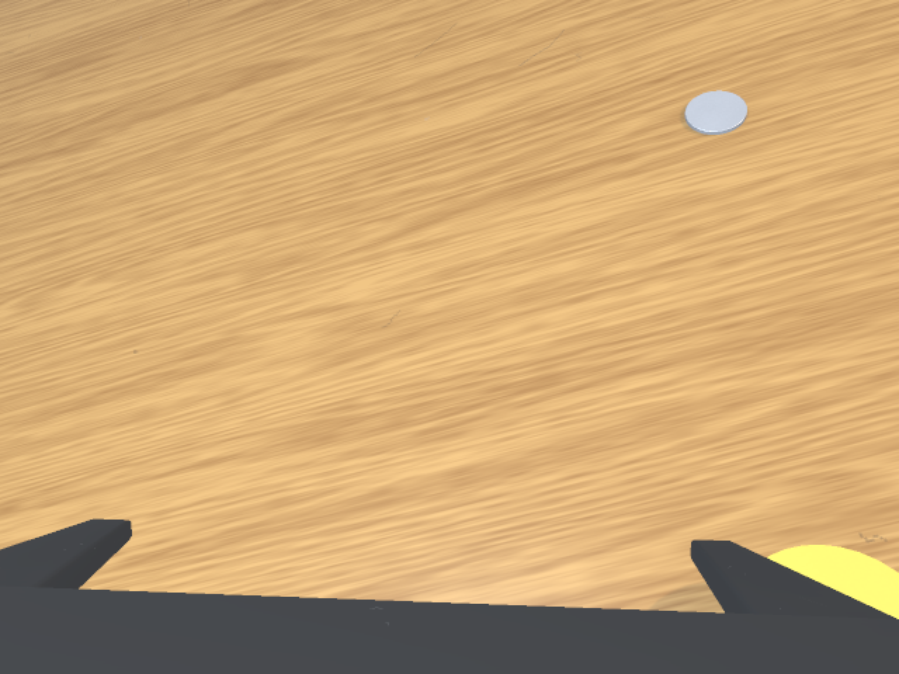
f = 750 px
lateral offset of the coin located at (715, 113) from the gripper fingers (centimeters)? Right 10.8 cm.
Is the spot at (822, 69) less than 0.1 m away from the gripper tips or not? Nope.
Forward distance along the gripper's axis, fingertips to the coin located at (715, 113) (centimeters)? 18.1 cm.
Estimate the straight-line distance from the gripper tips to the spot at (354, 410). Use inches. 5.2 in.
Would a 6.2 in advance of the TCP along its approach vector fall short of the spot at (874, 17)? Yep.
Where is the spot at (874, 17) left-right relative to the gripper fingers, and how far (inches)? Right 6.9 in.
